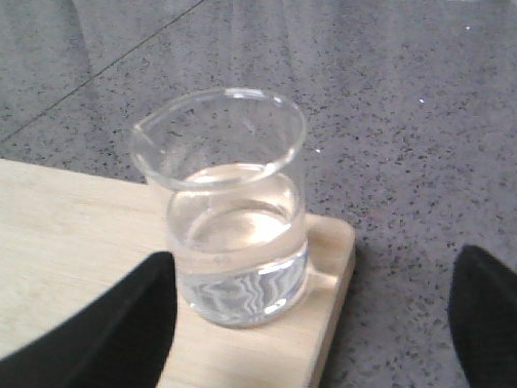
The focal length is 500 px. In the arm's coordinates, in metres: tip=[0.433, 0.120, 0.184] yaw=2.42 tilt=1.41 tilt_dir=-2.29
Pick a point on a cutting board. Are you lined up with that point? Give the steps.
Cutting board: pixel (69, 232)
Where the gripper would land, going straight down: below the image
Error right in the image ~ -0.098 m
Error up in the image ~ 0.068 m
Image right, in the arm's axes = (cos(yaw), sin(yaw)) = (cos(2.42), sin(2.42)) = (-0.751, 0.661)
Image up, in the arm's axes = (-sin(yaw), cos(yaw)) = (-0.661, -0.751)
Move = error right * image right + error up * image up = -0.098 * (-0.751, 0.661) + 0.068 * (-0.661, -0.751) = (0.029, -0.116) m
New position = tip + move = (0.433, 0.120) + (0.029, -0.116) = (0.462, 0.004) m
Length of the move = sqrt(0.029**2 + (-0.116)**2) = 0.120 m
Lined up (within 0.02 m)? 0.120 >= 0.02, so no
